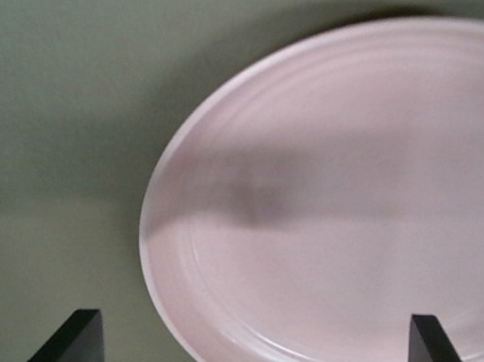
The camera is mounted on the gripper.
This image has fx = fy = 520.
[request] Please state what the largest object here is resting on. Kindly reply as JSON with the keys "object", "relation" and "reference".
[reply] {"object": "pink plate", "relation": "on", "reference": "grey-green surface"}
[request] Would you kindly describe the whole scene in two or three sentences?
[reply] A pale pink plate rests on a plain grey-green surface and extends past the right side of the view. Soft shadows fall across both the plate and the surface. The dark tips of the gripper's two fingers show at the bottom edge, and the plate looks empty.
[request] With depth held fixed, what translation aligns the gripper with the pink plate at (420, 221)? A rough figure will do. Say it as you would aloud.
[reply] right: sixty-three millimetres, then up: twenty-seven millimetres
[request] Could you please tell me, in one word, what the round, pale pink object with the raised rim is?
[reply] Plate
